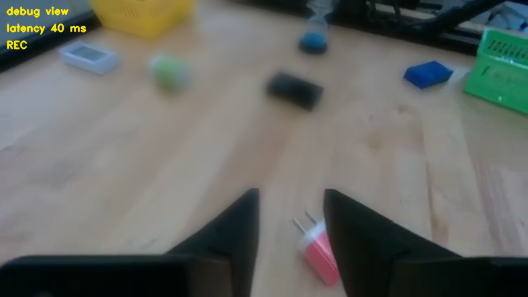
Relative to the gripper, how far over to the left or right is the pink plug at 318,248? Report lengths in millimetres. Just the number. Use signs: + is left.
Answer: -23
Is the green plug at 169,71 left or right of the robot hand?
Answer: left
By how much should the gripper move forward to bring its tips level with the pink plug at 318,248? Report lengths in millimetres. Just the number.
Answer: 45
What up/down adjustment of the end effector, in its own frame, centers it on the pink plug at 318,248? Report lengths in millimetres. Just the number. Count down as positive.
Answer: 63
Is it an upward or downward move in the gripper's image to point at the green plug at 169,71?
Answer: up
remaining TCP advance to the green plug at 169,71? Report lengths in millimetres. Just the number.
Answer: 217
